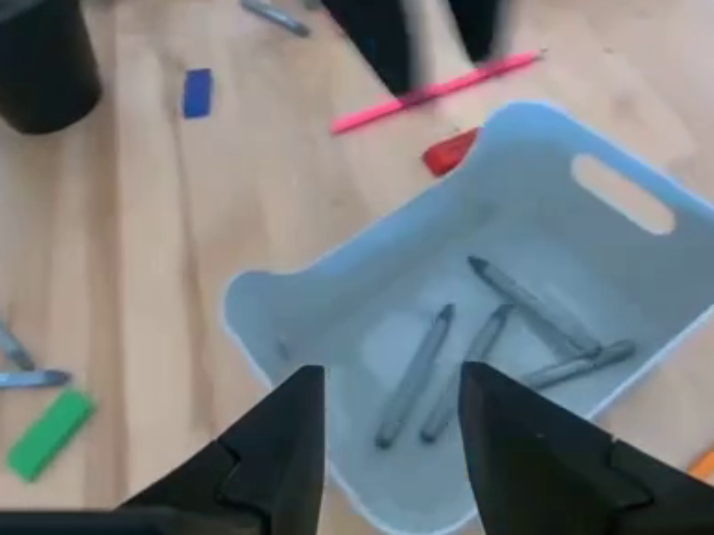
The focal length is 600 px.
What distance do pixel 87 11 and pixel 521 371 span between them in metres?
0.51

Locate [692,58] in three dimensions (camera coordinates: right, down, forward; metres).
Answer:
(0.238, -0.149, 0.434)

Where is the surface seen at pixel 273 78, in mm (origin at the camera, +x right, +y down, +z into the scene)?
(-65, -147, 466)

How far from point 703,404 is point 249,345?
0.715 feet

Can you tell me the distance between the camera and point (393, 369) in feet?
1.02

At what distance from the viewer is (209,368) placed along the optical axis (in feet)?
1.06

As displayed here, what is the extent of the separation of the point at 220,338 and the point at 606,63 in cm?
33.5

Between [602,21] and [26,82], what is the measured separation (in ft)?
1.41

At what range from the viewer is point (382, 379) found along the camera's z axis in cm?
30.9

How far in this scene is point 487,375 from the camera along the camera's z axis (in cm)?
9.9

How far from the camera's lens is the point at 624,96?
419 millimetres

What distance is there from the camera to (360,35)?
0.18m

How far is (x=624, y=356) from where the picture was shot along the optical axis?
0.30 m

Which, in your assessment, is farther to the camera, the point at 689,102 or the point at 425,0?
the point at 425,0

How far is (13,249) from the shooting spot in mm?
387

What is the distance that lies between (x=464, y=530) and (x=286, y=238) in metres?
0.20

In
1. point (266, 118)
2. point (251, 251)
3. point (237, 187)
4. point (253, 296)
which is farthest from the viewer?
point (266, 118)

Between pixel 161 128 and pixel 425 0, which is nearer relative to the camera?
pixel 161 128

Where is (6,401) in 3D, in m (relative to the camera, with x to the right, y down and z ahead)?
(-0.196, 0.075, 0.321)

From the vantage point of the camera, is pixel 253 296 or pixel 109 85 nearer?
pixel 253 296

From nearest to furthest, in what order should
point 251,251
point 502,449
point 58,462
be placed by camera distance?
point 502,449, point 58,462, point 251,251

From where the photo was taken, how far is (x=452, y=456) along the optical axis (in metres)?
0.28

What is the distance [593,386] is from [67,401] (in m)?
0.27
